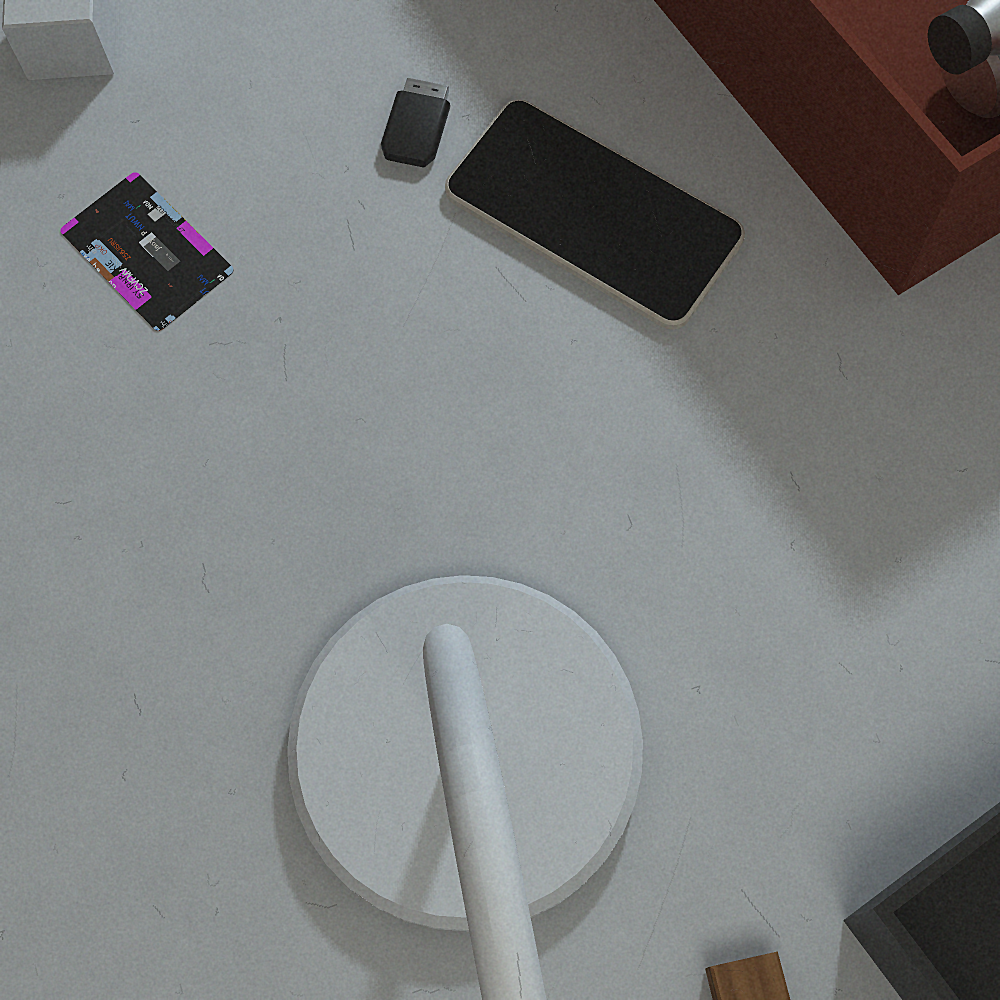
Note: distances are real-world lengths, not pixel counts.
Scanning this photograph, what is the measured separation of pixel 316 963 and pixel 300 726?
0.353ft

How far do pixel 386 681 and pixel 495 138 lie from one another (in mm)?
310

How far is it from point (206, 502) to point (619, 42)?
352 mm

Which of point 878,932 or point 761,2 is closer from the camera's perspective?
point 878,932

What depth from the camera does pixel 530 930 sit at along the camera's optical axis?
306mm

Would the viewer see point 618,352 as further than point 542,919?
Yes

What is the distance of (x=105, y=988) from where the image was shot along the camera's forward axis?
68.6 centimetres

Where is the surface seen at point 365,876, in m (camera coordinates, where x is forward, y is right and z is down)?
(0.684, -0.061, 0.171)

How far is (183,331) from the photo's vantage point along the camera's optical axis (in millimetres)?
799

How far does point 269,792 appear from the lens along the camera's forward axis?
0.71m

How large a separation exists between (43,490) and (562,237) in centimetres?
30.1

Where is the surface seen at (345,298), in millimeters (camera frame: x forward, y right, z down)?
(805, -82, -107)

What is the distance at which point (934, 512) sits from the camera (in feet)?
2.49

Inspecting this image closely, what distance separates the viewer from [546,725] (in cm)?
70.6

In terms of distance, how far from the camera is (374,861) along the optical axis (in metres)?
0.69

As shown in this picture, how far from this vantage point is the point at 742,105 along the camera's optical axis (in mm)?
841

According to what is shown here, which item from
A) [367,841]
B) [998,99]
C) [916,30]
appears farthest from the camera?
[916,30]
